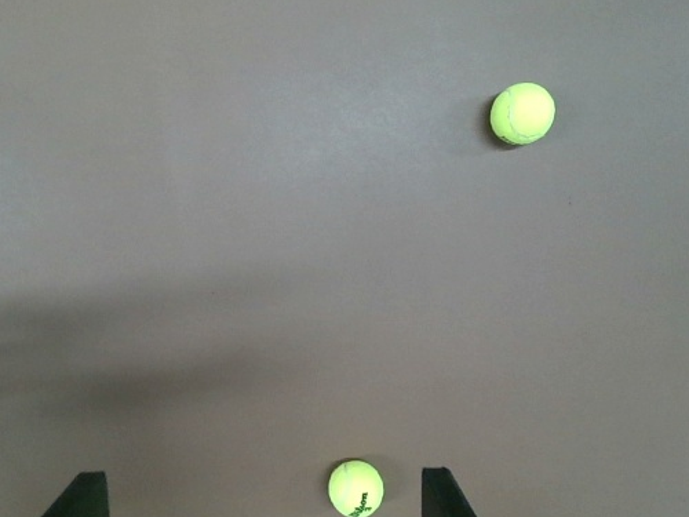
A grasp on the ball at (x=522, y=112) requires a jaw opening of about seven centimetres.
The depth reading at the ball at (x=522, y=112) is fifty-seven centimetres.
